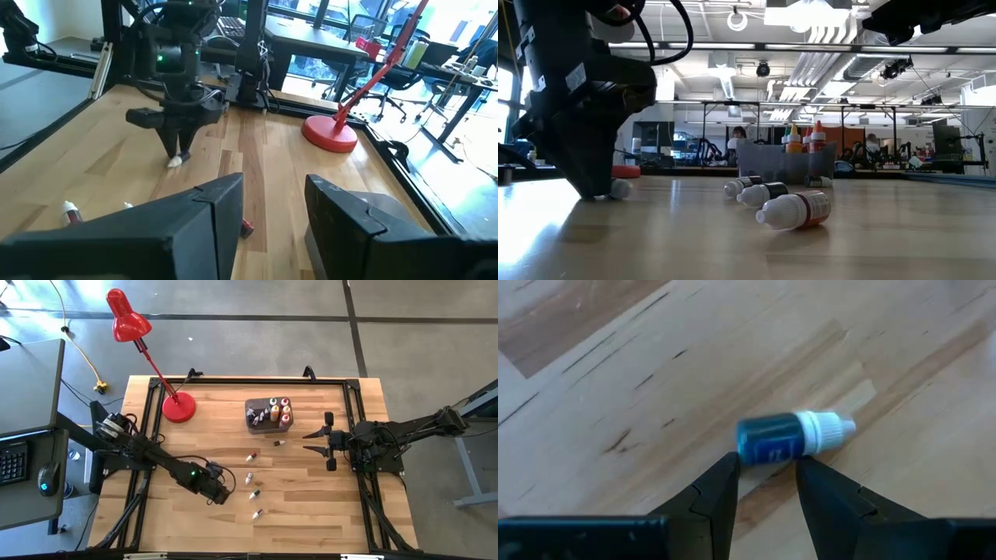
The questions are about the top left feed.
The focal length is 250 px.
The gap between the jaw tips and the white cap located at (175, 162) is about 15 inches.
